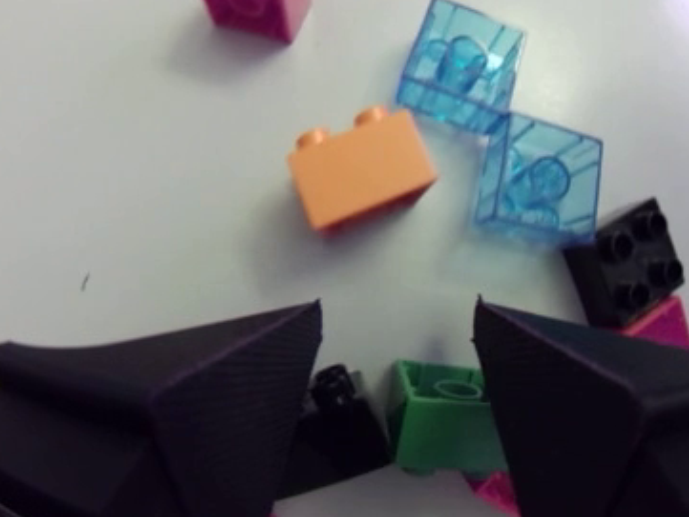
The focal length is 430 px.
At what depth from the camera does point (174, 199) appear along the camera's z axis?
0.130 m

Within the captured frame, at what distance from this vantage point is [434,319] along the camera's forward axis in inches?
5.04

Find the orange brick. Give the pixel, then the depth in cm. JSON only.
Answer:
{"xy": [359, 168], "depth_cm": 9.8}

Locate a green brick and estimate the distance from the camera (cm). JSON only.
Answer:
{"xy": [443, 413], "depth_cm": 9.5}

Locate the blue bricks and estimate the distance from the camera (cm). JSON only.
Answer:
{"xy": [460, 60], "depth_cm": 11.1}

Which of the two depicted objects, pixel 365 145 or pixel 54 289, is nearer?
pixel 365 145

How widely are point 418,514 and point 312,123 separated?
0.132 metres

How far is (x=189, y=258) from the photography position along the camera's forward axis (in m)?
0.130

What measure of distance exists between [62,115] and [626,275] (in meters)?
0.201

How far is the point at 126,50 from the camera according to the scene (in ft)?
0.437

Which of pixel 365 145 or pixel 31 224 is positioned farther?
pixel 31 224

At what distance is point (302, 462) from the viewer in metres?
0.109

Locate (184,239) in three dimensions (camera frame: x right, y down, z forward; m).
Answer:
(-0.050, -0.005, 0.130)

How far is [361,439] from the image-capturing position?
0.102 metres

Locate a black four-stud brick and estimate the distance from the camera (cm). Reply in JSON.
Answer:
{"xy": [625, 254], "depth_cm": 10.8}

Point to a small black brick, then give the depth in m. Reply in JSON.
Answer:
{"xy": [342, 426], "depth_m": 0.100}

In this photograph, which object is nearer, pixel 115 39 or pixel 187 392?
pixel 187 392

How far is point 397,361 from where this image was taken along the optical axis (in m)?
0.124

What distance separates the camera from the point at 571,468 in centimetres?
6.5

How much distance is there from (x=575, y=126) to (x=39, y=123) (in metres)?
0.201

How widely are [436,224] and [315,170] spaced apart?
0.155 feet

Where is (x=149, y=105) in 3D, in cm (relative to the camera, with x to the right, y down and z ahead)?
(-6.8, -5.0, 13.2)
